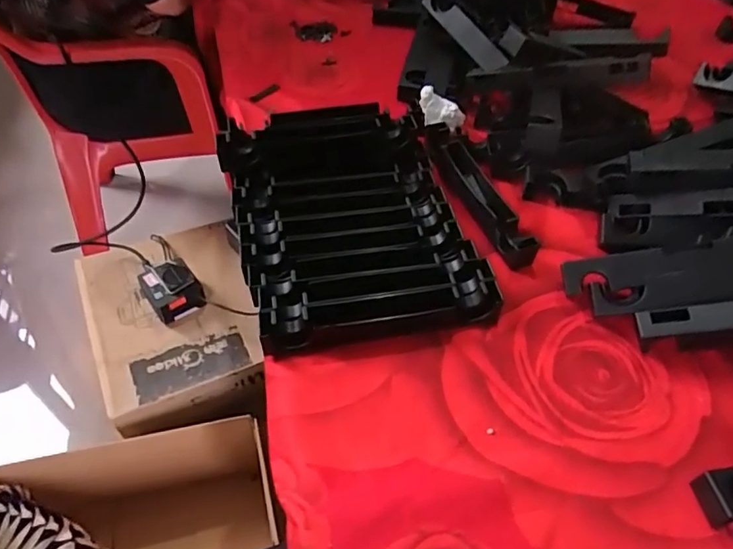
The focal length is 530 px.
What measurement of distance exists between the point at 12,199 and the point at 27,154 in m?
0.133

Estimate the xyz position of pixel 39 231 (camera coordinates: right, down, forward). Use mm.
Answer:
(-819, -108, 1336)

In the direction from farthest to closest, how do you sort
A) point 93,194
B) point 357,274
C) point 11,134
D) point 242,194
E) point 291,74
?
point 11,134 → point 93,194 → point 291,74 → point 242,194 → point 357,274

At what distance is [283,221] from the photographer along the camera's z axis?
1.583 ft

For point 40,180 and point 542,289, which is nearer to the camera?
point 542,289

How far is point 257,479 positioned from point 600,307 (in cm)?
61.3

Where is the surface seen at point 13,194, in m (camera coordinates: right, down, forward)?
(-0.850, -0.194, 1.286)

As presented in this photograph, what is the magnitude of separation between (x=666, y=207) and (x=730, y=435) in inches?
8.34

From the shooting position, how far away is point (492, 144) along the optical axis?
0.568m

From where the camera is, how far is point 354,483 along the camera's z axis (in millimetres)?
358

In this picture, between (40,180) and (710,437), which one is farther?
(40,180)

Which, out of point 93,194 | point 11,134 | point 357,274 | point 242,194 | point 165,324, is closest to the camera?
point 357,274

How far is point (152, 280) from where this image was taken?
31.68 inches

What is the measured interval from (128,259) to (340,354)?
0.577m

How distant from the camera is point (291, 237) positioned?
472 mm

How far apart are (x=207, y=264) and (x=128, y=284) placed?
125 mm

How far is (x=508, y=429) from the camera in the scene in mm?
388

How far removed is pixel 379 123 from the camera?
0.543 m

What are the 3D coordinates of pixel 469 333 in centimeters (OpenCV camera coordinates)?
(8.7, 4.9, 44.2)

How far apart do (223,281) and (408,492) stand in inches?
23.78

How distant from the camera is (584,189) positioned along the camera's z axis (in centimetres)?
54.4

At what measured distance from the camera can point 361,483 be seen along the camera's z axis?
0.358m

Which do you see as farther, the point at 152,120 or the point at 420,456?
the point at 152,120
